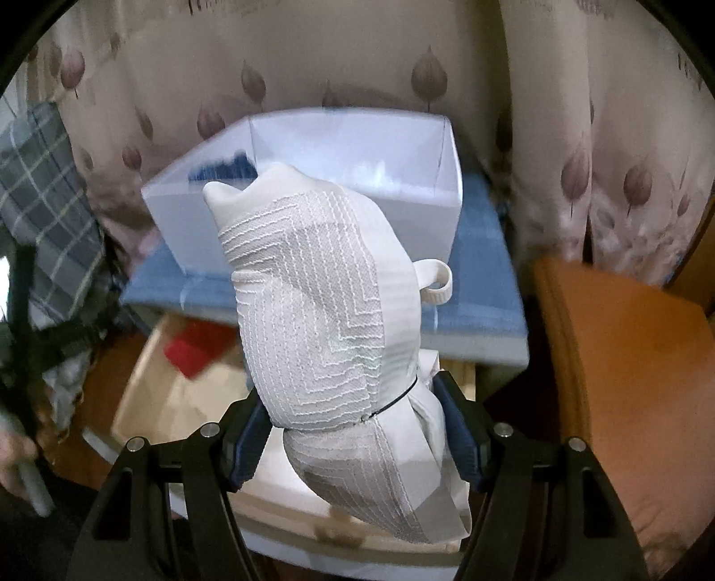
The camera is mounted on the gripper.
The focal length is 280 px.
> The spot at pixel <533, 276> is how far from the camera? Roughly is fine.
26 cm
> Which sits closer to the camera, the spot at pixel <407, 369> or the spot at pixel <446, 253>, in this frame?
The spot at pixel <407, 369>
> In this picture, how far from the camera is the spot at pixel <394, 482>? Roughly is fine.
7 cm
